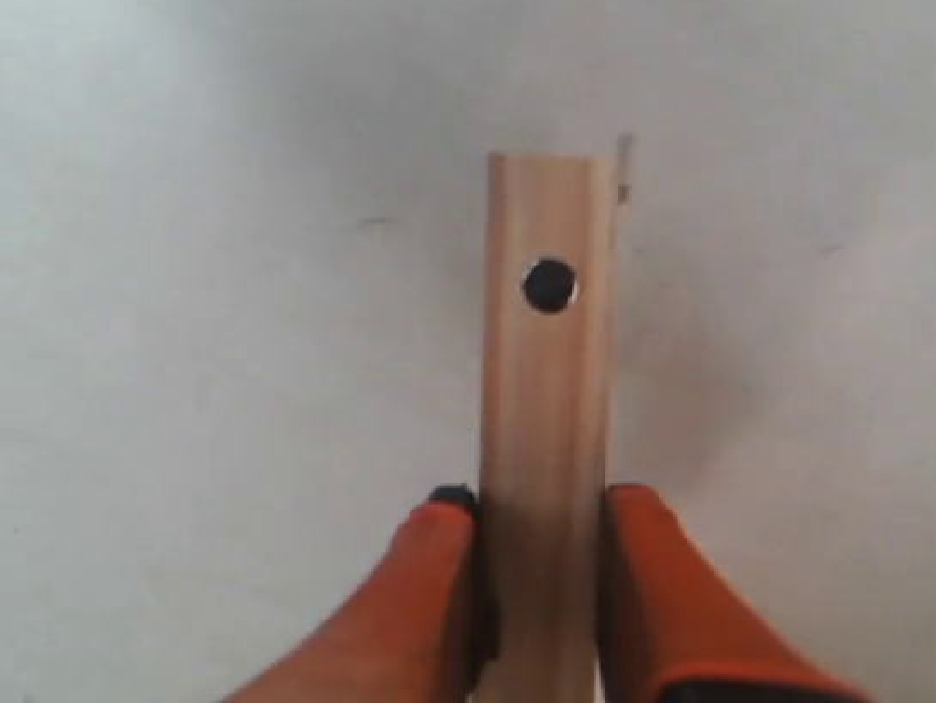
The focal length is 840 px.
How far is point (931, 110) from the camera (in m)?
0.145
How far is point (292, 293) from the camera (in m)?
0.164
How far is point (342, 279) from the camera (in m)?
0.162
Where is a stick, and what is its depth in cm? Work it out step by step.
Position in the image: (552, 205)
Endpoints: (482, 462), (604, 468)
Size in pixels = sqrt((604 - 482)**2 + (468 - 462)**2) = 122 px
Real size ~ 1.5 cm
Distance from the camera = focal length * real size / size in pixels = 840 * 1.5 / 122 = 10.3 cm
